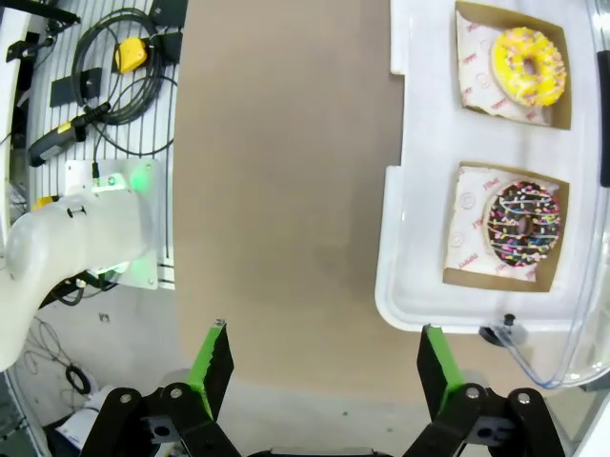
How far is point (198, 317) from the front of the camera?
44.1 centimetres

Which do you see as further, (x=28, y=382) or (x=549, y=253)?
(x=28, y=382)

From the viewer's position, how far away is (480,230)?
14.05 inches

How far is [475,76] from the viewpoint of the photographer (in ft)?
1.052

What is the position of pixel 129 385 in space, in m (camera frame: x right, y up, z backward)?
(-0.969, -0.815, -1.601)

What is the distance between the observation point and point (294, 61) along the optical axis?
360mm

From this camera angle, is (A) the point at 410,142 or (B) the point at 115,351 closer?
(A) the point at 410,142

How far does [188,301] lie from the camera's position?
0.439 meters

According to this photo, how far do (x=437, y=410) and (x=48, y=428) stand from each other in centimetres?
208.8

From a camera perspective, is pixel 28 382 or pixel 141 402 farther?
pixel 28 382

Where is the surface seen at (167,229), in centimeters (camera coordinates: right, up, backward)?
(-24.8, 1.2, -58.4)

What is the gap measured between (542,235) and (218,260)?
0.382 meters

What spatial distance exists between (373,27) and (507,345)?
37.9cm

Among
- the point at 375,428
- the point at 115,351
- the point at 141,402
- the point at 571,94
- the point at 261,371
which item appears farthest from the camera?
the point at 115,351

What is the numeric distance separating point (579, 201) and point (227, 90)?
45.2cm

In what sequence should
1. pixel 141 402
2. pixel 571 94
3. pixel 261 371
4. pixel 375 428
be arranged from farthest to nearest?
pixel 375 428 → pixel 261 371 → pixel 571 94 → pixel 141 402

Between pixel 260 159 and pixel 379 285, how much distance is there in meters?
0.195

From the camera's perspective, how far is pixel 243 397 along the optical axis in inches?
58.56

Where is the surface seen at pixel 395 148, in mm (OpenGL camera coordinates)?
(98, 97, -363)

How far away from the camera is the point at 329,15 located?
34.3cm

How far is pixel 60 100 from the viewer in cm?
55.1

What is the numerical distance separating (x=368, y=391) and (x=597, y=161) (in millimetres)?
429

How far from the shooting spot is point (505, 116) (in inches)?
12.06
